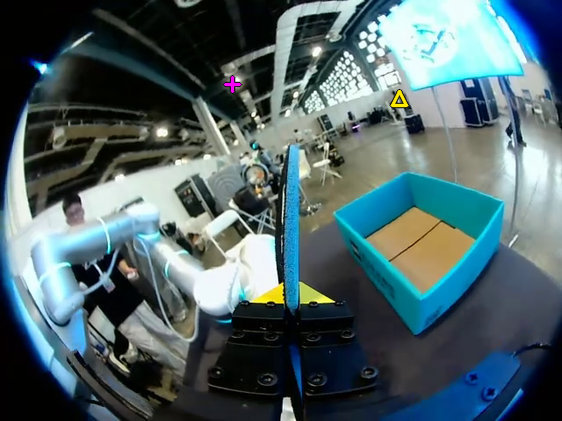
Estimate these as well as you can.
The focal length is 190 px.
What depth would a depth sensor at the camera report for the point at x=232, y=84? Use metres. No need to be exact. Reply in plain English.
Depth: 4.6 m.
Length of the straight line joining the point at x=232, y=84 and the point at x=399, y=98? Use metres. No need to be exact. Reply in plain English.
Roughly 5.9 m in a straight line.
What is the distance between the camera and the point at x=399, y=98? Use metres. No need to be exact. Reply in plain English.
Maybe 5.0 m.
